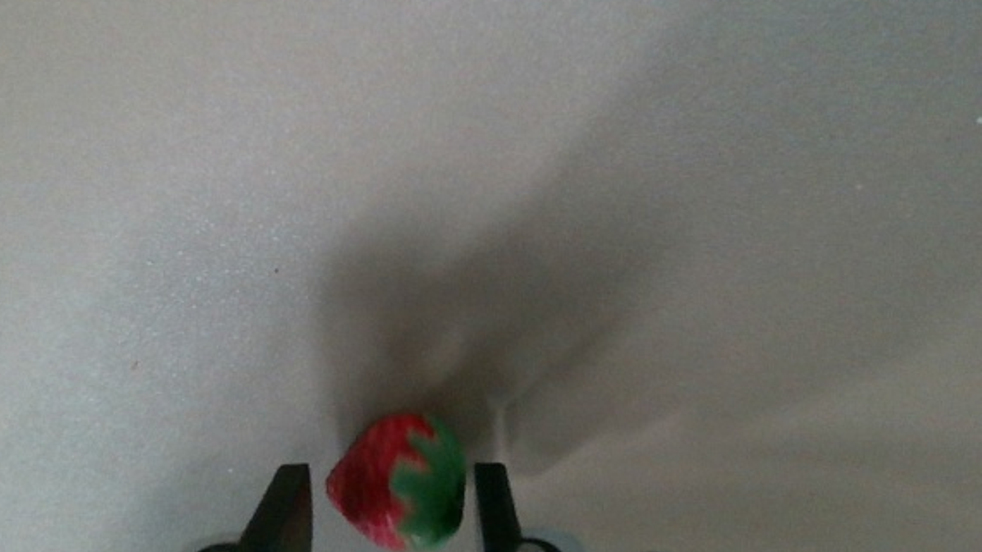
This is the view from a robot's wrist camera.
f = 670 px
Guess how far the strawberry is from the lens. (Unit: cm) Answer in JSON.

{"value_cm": 15.0}

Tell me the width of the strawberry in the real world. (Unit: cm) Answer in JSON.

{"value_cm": 3.1}

